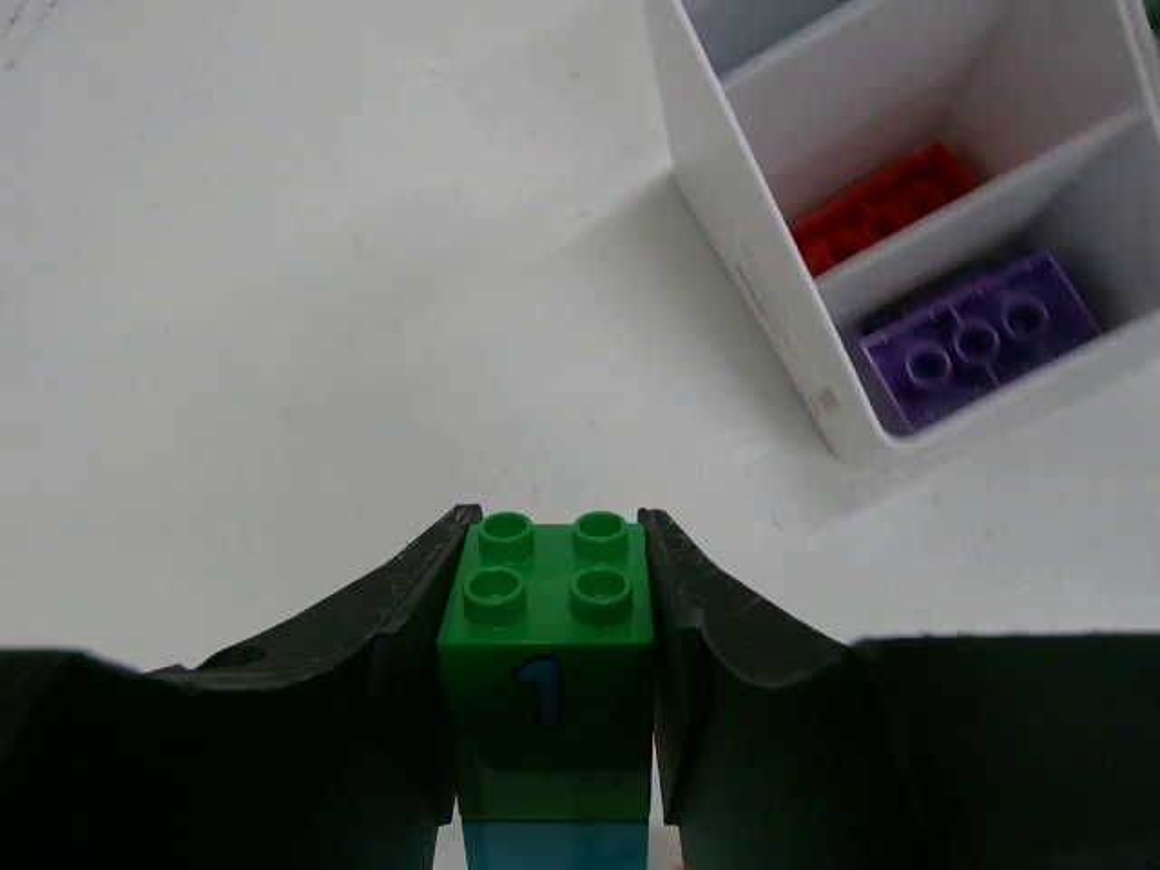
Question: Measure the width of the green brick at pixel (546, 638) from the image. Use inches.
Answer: That'd be about 1.2 in.

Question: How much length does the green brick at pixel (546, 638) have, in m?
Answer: Best guess, 0.048 m.

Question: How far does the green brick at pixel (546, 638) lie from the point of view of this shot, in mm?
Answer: Maybe 100 mm.

